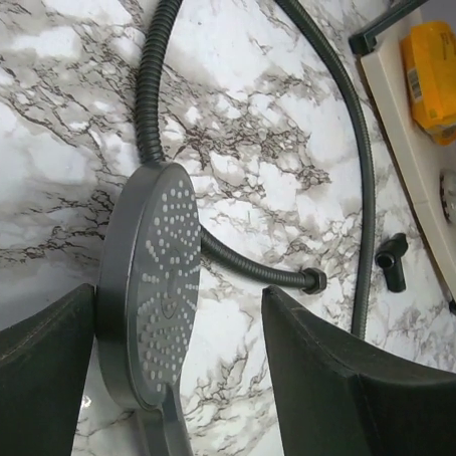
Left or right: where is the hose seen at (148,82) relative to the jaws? left
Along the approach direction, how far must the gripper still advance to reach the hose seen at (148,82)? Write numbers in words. six inches
